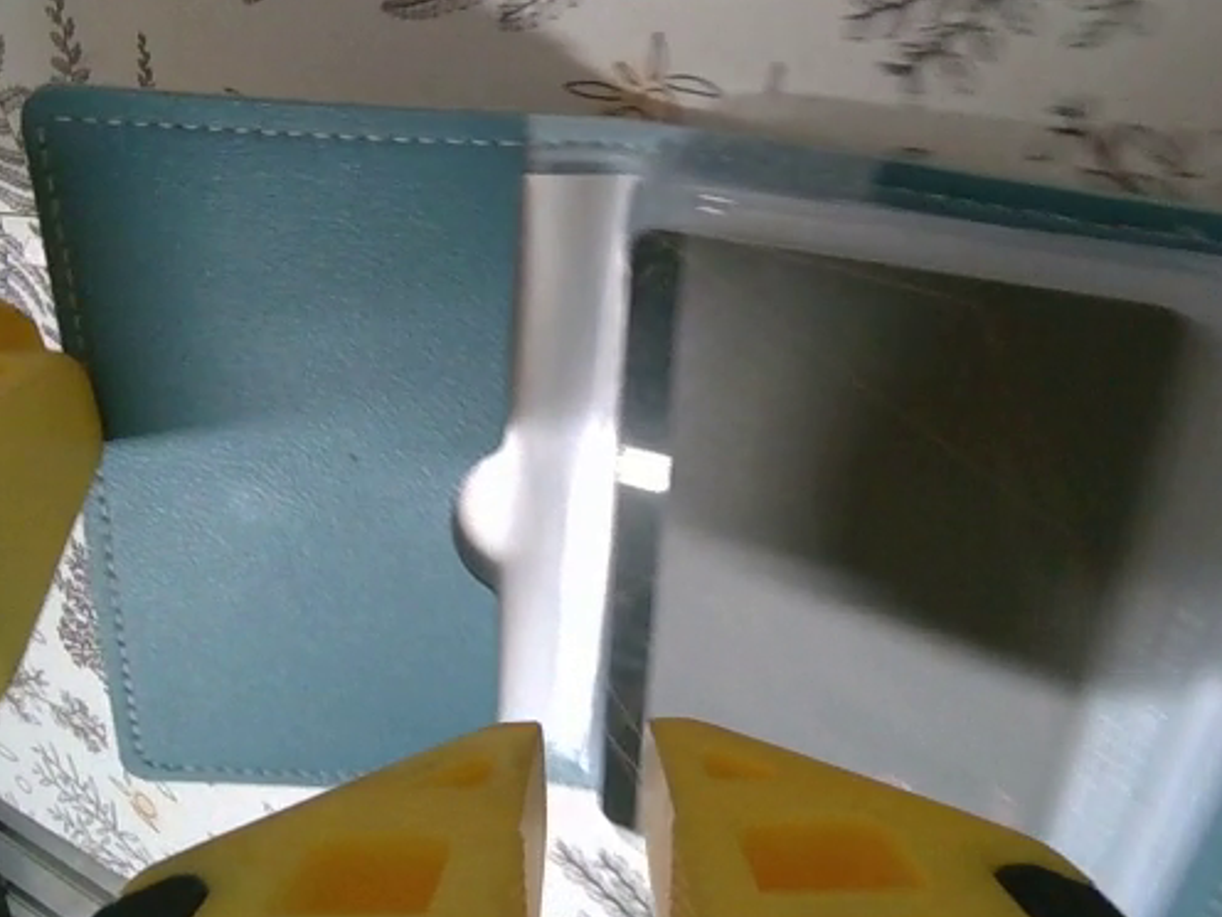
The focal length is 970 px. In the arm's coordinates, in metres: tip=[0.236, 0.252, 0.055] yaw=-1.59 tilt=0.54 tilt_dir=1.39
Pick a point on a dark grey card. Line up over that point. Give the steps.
Dark grey card: pixel (900, 472)
Where the gripper would land: (711, 618)
Offset right in the picture ≈ 0.020 m
Offset up in the picture ≈ 0.023 m
Picture right, in the arm's axes = (cos(yaw), sin(yaw)) = (cos(-1.59), sin(-1.59)) = (-0.019, -1.000)
Picture up, in the arm's axes = (-sin(yaw), cos(yaw)) = (1.000, -0.019)
Move = offset right * picture right + offset up * picture up = 0.020 * (-0.019, -1.000) + 0.023 * (1.000, -0.019) = (0.023, -0.020) m
Target = tip + move = (0.236, 0.252) + (0.023, -0.020) = (0.259, 0.232) m
Distance to move = sqrt(0.023^2 + (-0.020)^2) = 0.030 m
Lined up already (within 0.02 m)? 0.030 >= 0.02, so no
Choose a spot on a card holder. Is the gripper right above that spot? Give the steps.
Card holder: pixel (282, 422)
Where the gripper would land: (711, 618)
Offset right in the picture ≈ -0.056 m
Offset up in the picture ≈ 0.019 m
Picture right, in the arm's axes = (cos(yaw), sin(yaw)) = (cos(-1.59), sin(-1.59)) = (-0.019, -1.000)
Picture up, in the arm's axes = (-sin(yaw), cos(yaw)) = (1.000, -0.019)
Move = offset right * picture right + offset up * picture up = -0.056 * (-0.019, -1.000) + 0.019 * (1.000, -0.019) = (0.020, 0.056) m
Target = tip + move = (0.236, 0.252) + (0.020, 0.056) = (0.256, 0.308) m
Distance to move = sqrt(0.020^2 + 0.056^2) = 0.059 m
Lined up (within 0.02 m)? 0.059 >= 0.02, so no
